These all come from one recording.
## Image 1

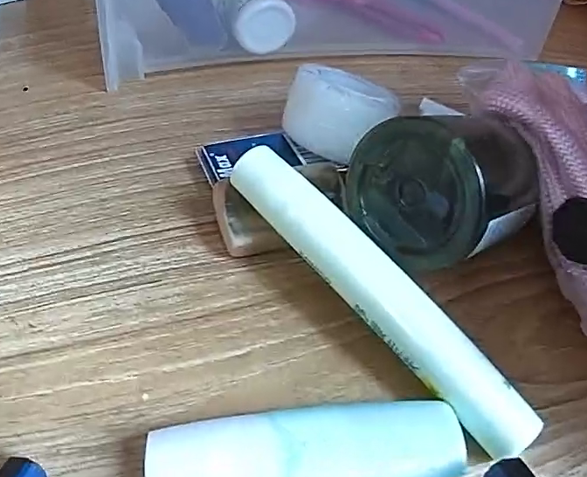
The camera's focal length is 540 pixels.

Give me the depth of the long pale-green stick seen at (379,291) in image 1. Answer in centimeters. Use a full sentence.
The long pale-green stick seen at (379,291) in image 1 has a depth from the camera of 13 cm.
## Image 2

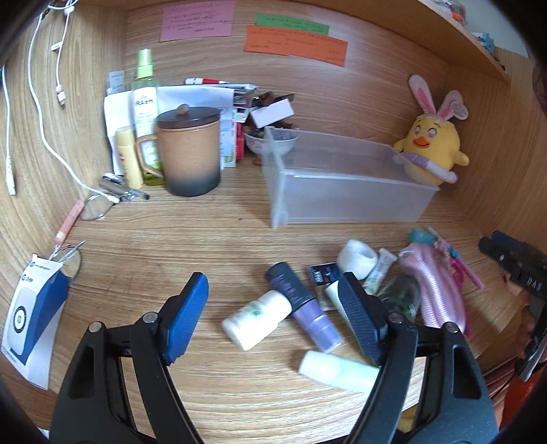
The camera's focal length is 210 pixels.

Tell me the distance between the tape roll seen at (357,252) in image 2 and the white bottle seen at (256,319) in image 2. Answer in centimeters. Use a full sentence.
Measured point to point, the tape roll seen at (357,252) in image 2 and the white bottle seen at (256,319) in image 2 are 11 cm apart.
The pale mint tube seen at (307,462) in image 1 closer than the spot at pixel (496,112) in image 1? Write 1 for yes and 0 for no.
1
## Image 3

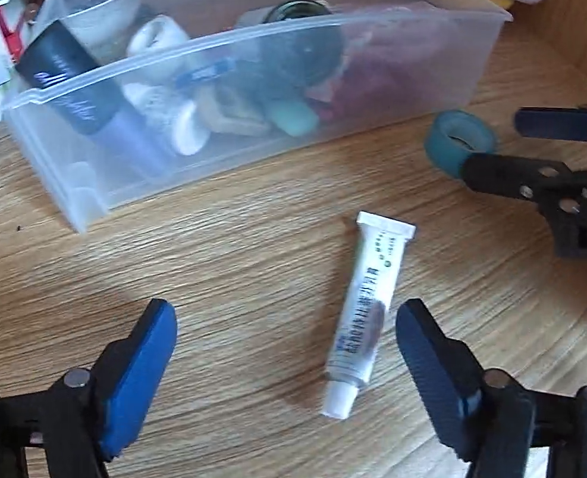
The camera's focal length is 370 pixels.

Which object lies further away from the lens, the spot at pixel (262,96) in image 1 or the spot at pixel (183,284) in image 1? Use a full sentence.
Of the two, the spot at pixel (262,96) in image 1 and the spot at pixel (183,284) in image 1, the farther is the spot at pixel (262,96) in image 1.
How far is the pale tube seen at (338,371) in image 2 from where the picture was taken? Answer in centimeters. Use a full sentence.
The pale tube seen at (338,371) in image 2 has a depth from the camera of 12 cm.
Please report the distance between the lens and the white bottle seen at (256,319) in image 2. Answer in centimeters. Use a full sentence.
Measured from the camera, the white bottle seen at (256,319) in image 2 is 14 cm away.
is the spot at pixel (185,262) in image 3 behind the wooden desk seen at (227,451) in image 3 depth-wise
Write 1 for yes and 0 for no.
1
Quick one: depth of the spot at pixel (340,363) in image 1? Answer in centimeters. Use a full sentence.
Along the camera's viewing axis, the spot at pixel (340,363) in image 1 is 14 cm out.
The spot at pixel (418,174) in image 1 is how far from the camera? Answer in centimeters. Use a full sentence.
From where the picture was taken, the spot at pixel (418,174) in image 1 is about 13 cm away.
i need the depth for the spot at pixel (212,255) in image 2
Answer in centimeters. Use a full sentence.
The camera is separated from the spot at pixel (212,255) in image 2 by 21 cm.
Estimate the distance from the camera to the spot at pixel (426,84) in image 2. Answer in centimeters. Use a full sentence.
In camera coordinates, the spot at pixel (426,84) in image 2 has a depth of 32 cm.
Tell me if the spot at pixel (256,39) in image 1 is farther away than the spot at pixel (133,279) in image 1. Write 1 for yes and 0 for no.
1
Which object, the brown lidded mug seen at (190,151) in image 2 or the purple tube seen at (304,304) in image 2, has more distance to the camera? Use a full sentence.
Of the brown lidded mug seen at (190,151) in image 2 and the purple tube seen at (304,304) in image 2, the one sitting further away is the brown lidded mug.
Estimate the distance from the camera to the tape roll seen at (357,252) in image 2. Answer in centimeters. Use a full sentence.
From where the picture was taken, the tape roll seen at (357,252) in image 2 is about 19 cm away.
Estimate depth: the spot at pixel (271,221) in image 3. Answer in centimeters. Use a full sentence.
From the look of it, the spot at pixel (271,221) in image 3 is 16 cm from the camera.
